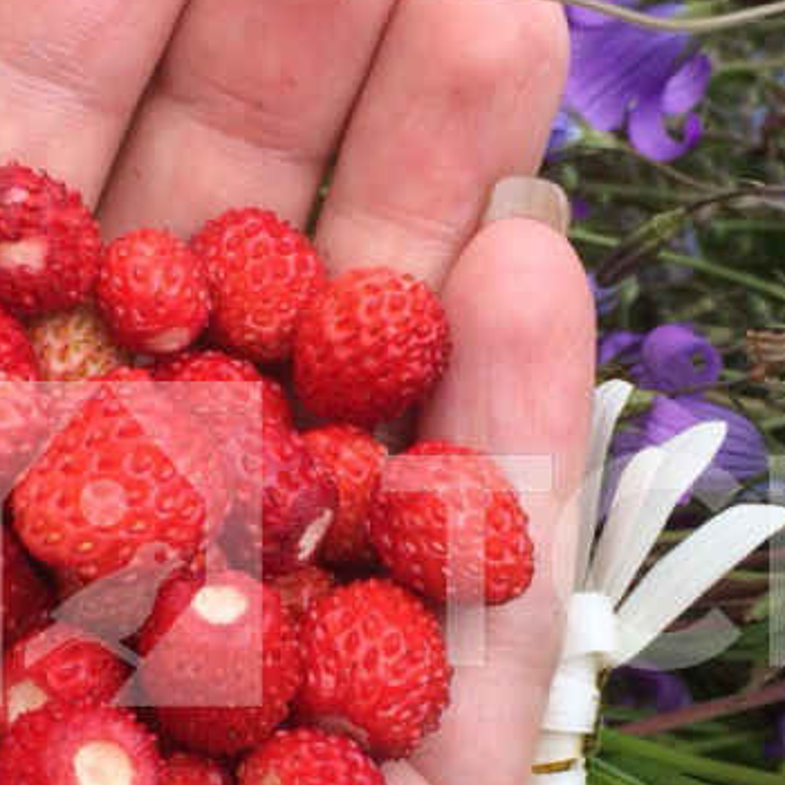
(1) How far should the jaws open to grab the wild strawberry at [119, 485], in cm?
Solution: 1.5 cm
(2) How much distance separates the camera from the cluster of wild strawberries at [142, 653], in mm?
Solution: 245 mm
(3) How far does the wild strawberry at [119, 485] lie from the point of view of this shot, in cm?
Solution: 23.9 cm
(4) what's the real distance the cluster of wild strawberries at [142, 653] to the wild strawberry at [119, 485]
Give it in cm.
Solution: 1.5 cm
